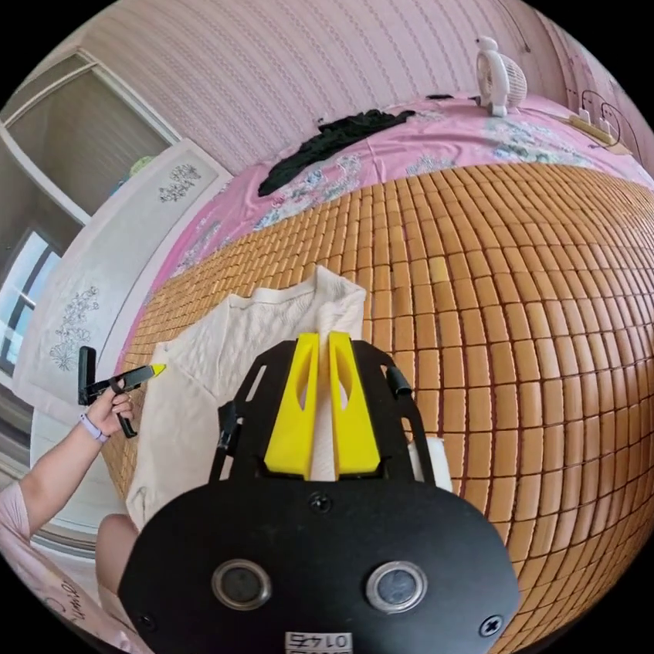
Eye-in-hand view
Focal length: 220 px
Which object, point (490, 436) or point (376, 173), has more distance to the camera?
point (376, 173)

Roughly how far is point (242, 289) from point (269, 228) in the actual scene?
roughly 0.230 m

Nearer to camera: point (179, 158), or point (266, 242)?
point (266, 242)

